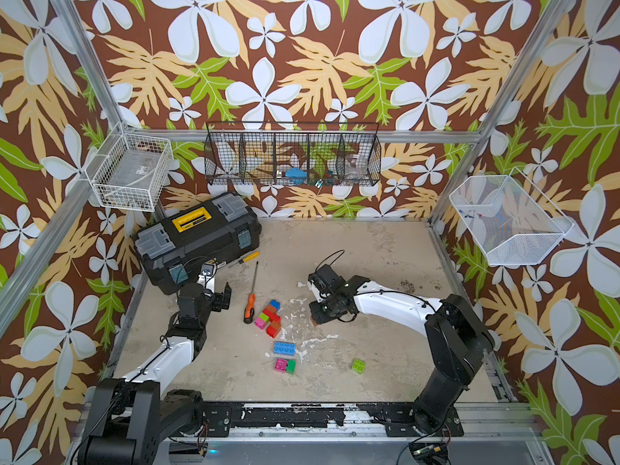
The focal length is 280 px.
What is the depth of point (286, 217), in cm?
127.6
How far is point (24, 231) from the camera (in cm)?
59.3
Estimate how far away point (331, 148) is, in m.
0.973
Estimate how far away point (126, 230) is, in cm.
100.3
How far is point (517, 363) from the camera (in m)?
0.809
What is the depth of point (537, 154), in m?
0.750
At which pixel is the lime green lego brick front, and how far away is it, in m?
(359, 366), 0.837 m
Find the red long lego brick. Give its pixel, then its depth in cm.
(272, 316), 92.3 cm
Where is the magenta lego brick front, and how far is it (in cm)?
(280, 365), 83.5 cm
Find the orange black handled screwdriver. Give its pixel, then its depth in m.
(249, 312), 0.928 m
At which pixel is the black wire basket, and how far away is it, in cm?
(293, 154), 101.8 cm
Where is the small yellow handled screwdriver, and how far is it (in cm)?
(247, 258), 109.0 cm
